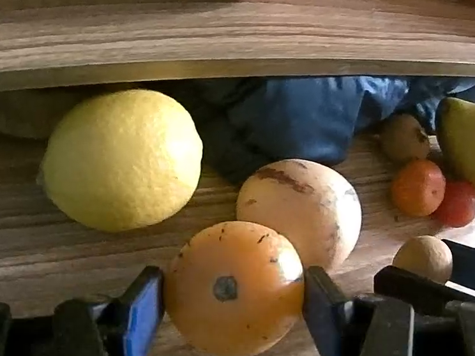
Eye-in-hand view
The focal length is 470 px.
If the arm carries something sideways from the orange persimmon-like fruit near (233, 284) to the lemon, which direction does it move across the picture, left or right? Left
Were the photo printed and hung upside down on a wall, which of the lemon or the orange persimmon-like fruit near (233, 284) would be seen nearer the floor? The lemon
Working leftmost-first in the camera view, which should be grasped before the other, the orange persimmon-like fruit near (233, 284) or the lemon? The lemon
